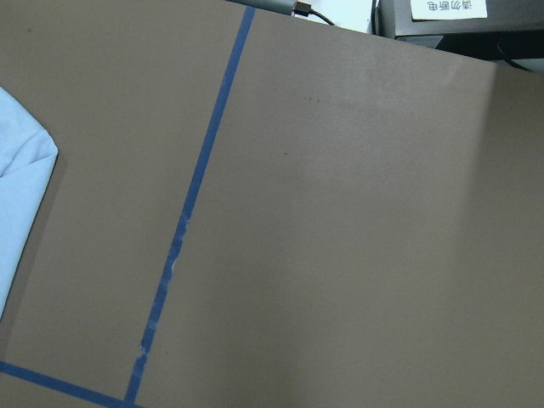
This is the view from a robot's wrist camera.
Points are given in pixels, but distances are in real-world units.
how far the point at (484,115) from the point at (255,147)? 22.2 cm.
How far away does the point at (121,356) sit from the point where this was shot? 36.3 cm.
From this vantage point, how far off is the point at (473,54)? 44.7 cm.
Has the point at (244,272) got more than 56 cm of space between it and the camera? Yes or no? No.
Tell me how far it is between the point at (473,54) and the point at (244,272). 35.5 cm.
